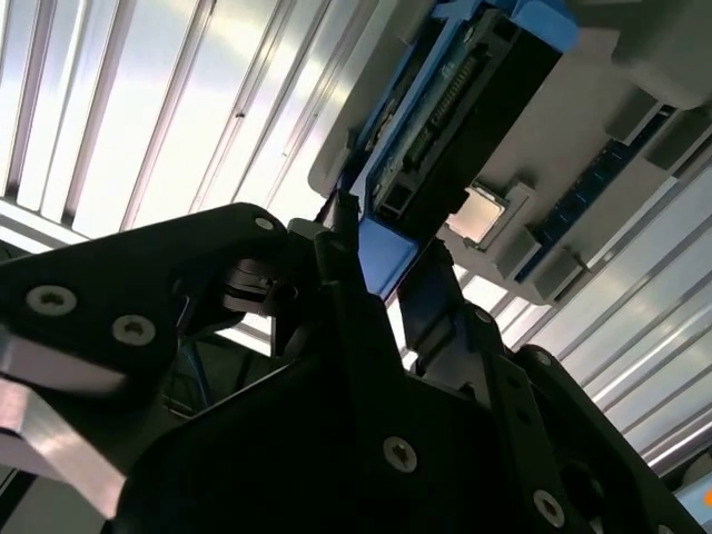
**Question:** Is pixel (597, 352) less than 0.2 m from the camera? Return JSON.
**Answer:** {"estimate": false}

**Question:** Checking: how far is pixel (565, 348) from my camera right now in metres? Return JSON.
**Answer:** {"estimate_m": 0.373}

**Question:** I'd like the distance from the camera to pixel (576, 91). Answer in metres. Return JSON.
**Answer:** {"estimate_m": 0.261}

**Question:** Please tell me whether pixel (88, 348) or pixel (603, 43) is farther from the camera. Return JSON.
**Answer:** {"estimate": "pixel (603, 43)"}

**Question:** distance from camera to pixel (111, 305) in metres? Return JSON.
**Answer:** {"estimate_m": 0.072}

